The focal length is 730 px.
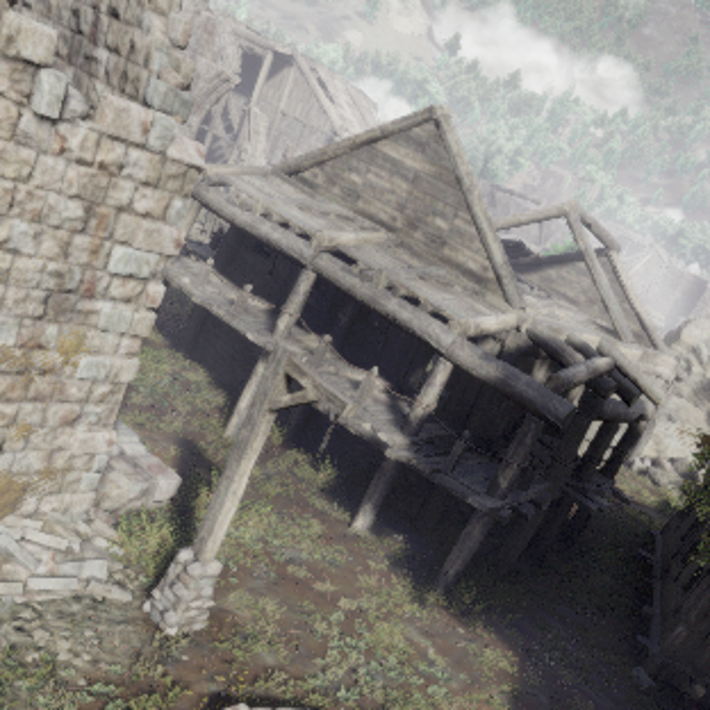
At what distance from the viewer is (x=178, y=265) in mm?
20630

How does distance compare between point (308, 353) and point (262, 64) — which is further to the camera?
point (262, 64)

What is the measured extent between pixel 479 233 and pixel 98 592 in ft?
38.7

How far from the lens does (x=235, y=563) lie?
43.3ft

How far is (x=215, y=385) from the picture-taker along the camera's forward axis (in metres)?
21.3

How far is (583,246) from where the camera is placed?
2592cm

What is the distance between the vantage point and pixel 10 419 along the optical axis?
10242 mm

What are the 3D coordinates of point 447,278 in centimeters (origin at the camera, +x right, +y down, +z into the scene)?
(223, -167, 1822)

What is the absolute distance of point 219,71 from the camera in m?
34.4

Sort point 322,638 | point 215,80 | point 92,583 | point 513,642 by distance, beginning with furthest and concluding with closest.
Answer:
point 215,80 → point 513,642 → point 322,638 → point 92,583

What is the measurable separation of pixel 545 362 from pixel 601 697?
8243 millimetres

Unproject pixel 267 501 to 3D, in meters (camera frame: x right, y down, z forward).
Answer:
(-1.96, 3.35, 15.95)

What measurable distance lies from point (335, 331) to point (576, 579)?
905cm

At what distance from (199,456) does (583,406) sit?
28.9 feet

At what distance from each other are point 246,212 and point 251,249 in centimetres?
265

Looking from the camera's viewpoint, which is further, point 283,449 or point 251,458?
point 283,449

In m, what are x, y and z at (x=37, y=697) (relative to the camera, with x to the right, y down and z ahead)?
(-4.02, 4.33, 8.56)

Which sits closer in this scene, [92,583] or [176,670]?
[176,670]

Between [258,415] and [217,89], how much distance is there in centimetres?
2801

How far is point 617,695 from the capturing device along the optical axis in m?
13.8

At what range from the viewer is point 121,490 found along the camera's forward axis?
42.7 ft

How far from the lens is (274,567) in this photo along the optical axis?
1349cm

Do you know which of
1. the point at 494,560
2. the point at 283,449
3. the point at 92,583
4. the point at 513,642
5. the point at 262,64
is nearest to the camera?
the point at 92,583
